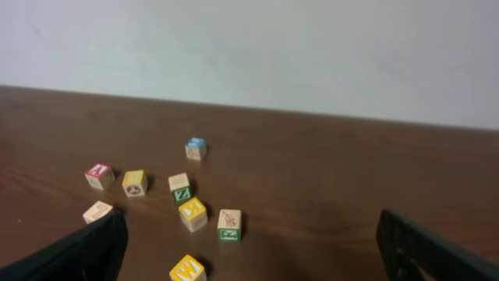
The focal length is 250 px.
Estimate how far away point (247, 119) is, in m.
0.593
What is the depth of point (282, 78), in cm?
56.9
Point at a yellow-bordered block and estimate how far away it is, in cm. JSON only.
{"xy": [191, 209], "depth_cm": 36.0}
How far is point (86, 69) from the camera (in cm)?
67.2
